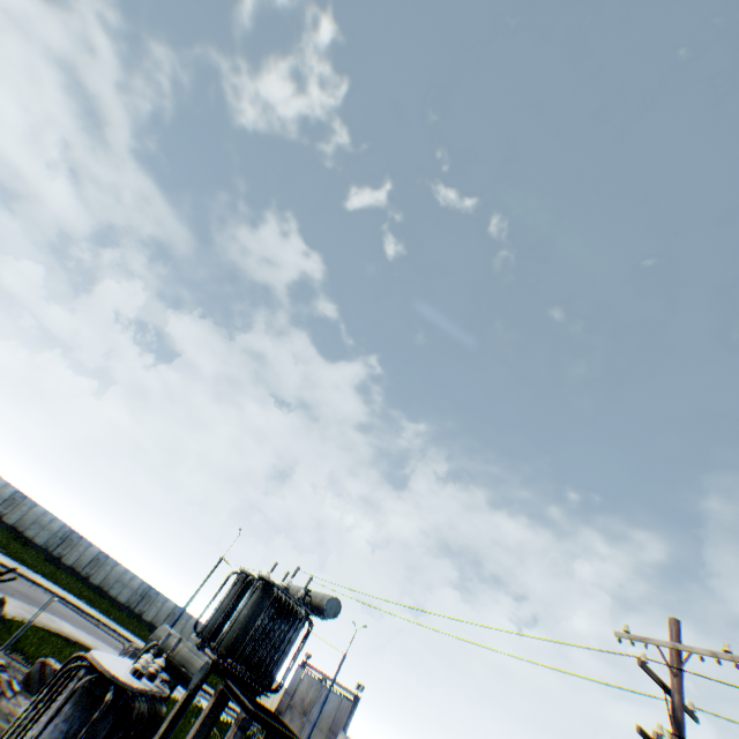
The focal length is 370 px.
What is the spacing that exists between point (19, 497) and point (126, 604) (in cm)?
1686

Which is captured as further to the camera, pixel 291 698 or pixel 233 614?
pixel 291 698

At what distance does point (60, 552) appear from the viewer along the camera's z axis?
40.9 metres

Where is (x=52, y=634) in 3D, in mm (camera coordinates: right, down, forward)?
(-15776, 13190, 18391)

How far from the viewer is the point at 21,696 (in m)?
12.3

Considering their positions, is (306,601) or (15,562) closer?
(306,601)

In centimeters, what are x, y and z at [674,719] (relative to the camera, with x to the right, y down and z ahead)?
(598, 687, 724)

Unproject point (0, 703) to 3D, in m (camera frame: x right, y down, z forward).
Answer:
(-11.15, 10.11, 11.17)

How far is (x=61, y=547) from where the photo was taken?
41.1 m

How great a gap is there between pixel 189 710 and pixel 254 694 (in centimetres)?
1282

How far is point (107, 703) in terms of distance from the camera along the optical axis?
7516mm

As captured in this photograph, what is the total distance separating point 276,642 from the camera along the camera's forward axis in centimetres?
1320

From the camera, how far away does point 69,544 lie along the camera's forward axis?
41562mm

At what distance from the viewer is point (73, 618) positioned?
26484 millimetres

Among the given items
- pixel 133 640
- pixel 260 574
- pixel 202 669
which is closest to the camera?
pixel 202 669

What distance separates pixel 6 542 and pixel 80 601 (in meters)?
8.18

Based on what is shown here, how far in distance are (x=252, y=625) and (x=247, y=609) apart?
55cm

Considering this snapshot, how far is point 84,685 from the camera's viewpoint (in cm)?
777

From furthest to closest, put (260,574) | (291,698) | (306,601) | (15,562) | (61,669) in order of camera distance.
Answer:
(291,698), (15,562), (306,601), (260,574), (61,669)

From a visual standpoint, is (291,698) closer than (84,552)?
Yes

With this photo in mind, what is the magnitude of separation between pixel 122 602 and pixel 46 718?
45695 millimetres

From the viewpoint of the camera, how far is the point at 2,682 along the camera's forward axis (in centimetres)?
1229

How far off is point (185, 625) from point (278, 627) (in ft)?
141
